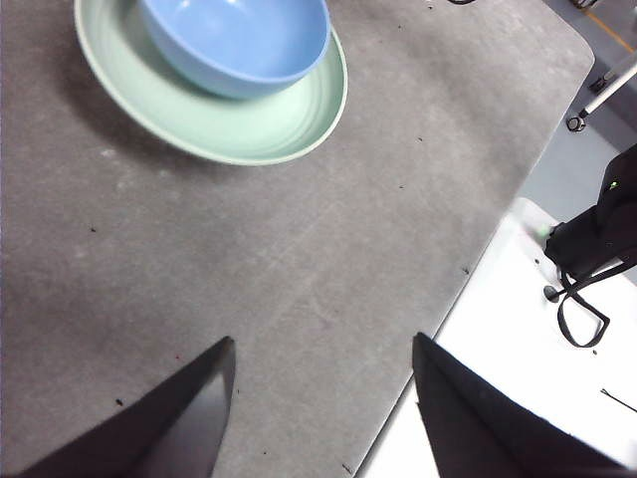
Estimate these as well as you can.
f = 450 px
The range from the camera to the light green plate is 41.4 centimetres.
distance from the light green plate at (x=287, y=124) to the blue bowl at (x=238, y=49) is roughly 7.8 centimetres
